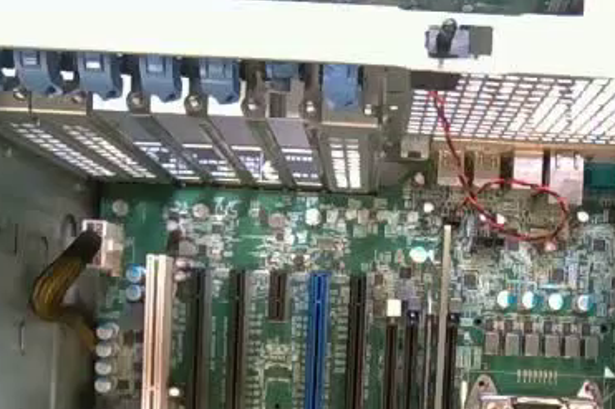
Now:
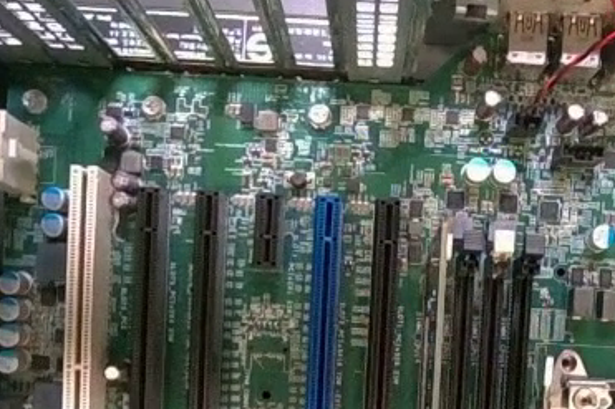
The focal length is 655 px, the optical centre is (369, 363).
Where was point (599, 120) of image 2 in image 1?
[500, 221]
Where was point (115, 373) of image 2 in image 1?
[176, 392]
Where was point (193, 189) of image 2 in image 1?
[227, 266]
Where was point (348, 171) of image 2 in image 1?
[332, 254]
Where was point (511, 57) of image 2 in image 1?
[440, 181]
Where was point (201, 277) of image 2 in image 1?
[233, 327]
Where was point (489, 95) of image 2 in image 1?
[426, 205]
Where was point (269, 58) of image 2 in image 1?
[277, 178]
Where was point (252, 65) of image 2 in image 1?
[266, 184]
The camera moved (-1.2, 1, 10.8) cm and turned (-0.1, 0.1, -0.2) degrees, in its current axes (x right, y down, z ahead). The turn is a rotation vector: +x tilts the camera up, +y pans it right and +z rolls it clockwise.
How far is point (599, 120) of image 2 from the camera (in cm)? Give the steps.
In image 1: (500, 221)
Lens distortion: small
Without the rotation = (500, 221) rotated by (0.1, -0.1, 0.2) degrees = (499, 220)
Shift in x = 499 − 599 = -100 px
Pixels from centre = 499 − 369 = 130 px
Depth = (focal length × move right − pixels from centre × move ahead) / shift = (655 × (-1.2) − 130 × 10.8) / (-100) = (-786 − 1404) / (-100) = -2190 / (-100) = 21.9 cm
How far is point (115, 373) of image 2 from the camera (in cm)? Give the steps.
In image 1: (176, 392)
Lens distortion: small
Without the rotation = (176, 392) rotated by (0.1, -0.1, 0.2) degrees = (175, 390)
Shift in x = 175 − 115 = 60 px
Pixels from centre = 175 − 369 = -194 px
Depth = (focal length × move right − pixels from centre × move ahead) / shift = (655 × (-1.2) − (-194) × 10.8) / 60 = (-786 − (-2095.2)) / 60 = 1309.2 / 60 = 21.8 cm
